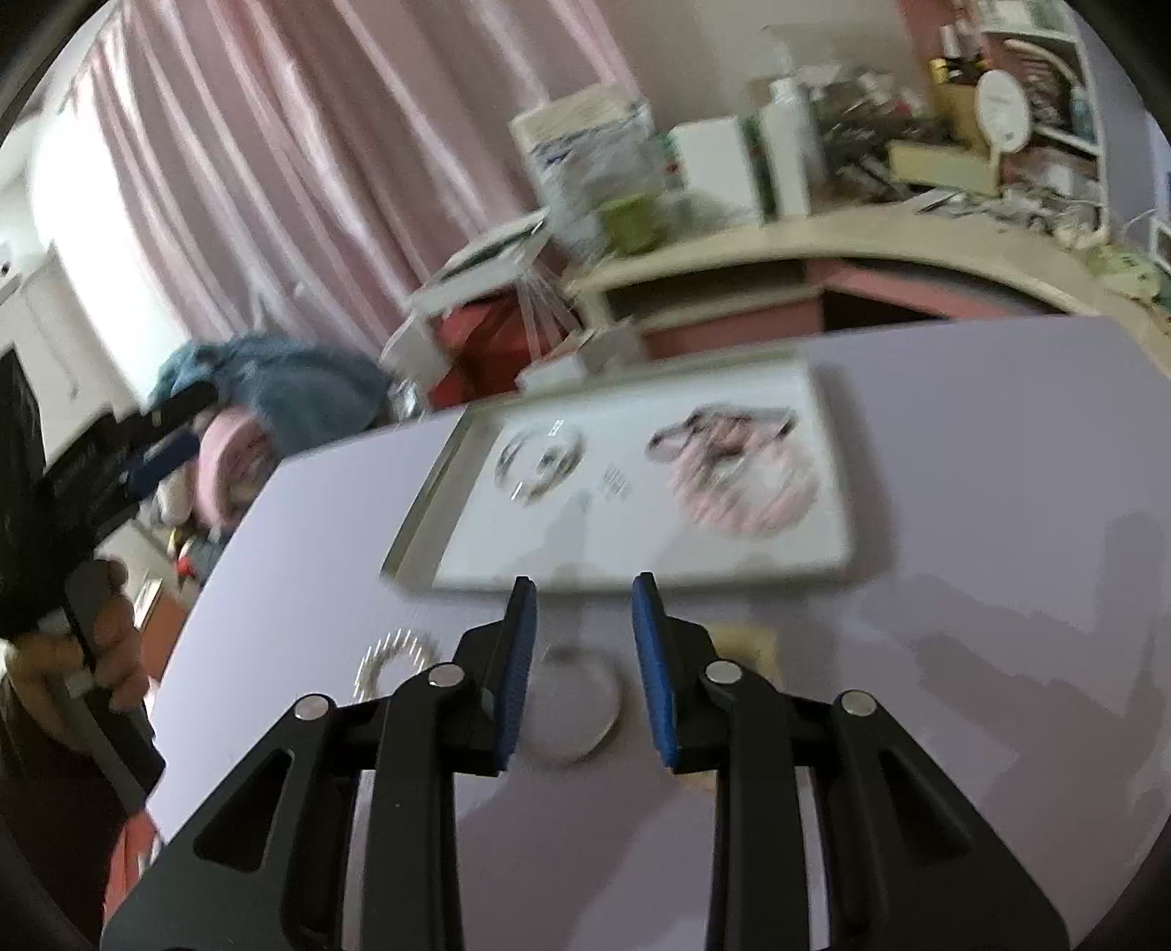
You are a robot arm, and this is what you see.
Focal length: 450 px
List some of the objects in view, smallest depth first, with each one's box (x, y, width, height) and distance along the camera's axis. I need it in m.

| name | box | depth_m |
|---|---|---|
| silver bracelet | [519, 645, 106, 125] | 0.197 |
| silver bracelet | [354, 628, 84, 74] | 0.265 |
| white tray | [384, 346, 469, 246] | 0.285 |
| silver bracelet | [495, 420, 90, 85] | 0.355 |
| white bottle | [760, 77, 51, 141] | 0.470 |
| blue cloth | [150, 336, 241, 121] | 0.942 |

